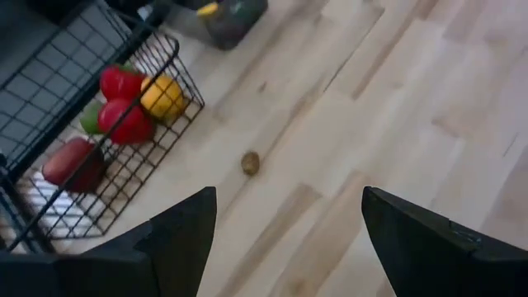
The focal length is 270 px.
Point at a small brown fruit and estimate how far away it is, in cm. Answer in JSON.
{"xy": [250, 163], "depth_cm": 33.6}
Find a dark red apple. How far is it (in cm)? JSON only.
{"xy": [67, 159], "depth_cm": 35.5}
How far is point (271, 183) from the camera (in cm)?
33.6
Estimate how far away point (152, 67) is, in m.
0.474
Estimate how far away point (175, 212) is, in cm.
8.1
